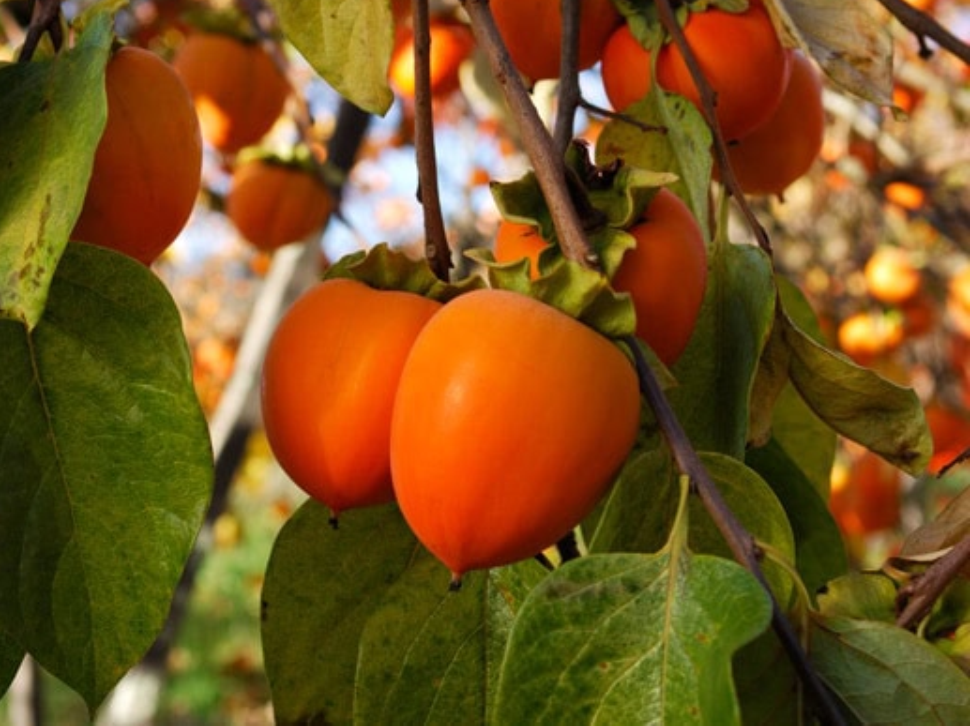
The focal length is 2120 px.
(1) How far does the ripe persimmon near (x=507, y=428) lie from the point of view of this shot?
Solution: 53.0 centimetres
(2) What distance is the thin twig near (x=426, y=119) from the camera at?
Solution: 62.1 centimetres
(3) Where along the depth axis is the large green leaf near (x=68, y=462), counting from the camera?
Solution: 57.9 centimetres
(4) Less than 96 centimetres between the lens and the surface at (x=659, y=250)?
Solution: Yes
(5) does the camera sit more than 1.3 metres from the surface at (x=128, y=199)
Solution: No
